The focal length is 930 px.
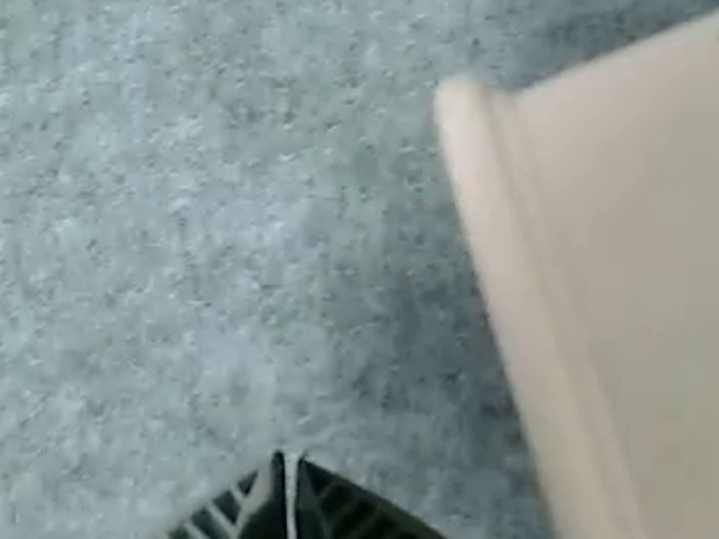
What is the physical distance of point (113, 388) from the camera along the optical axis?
206mm

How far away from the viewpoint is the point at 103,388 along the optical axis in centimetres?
20.7

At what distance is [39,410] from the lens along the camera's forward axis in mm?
209

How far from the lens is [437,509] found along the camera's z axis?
0.194 meters

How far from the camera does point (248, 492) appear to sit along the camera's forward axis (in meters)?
0.121
